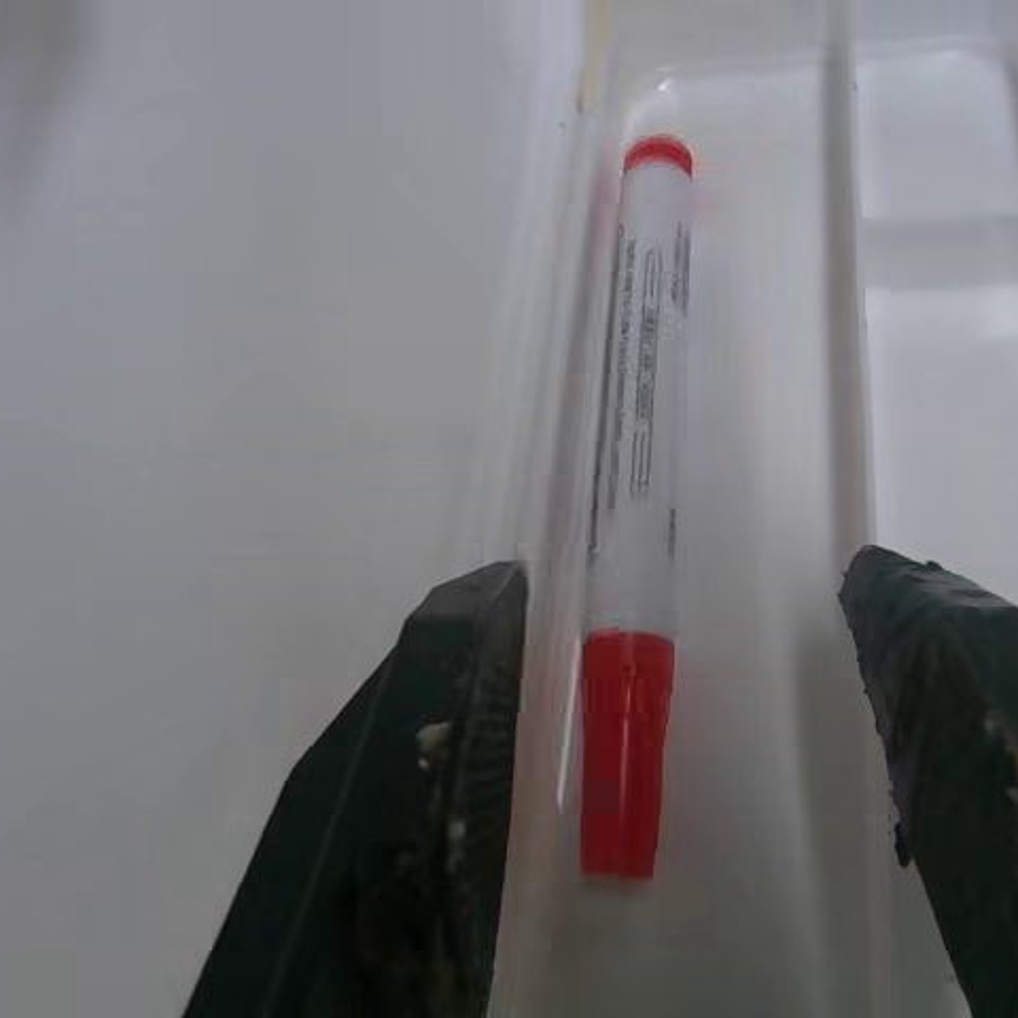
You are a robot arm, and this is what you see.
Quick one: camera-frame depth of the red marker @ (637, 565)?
That's 12.9 centimetres.

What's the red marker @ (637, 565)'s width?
Roughly 1.3 centimetres.

